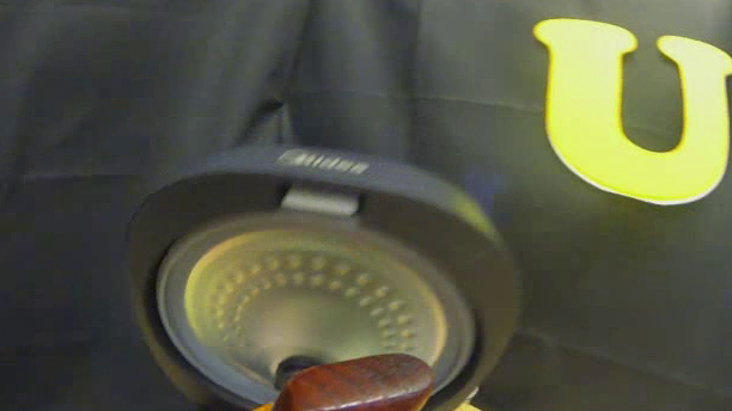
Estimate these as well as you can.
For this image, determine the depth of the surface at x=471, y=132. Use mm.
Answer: Approx. 739 mm.
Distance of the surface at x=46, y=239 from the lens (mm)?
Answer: Approx. 638 mm.
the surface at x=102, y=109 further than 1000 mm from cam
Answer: No.
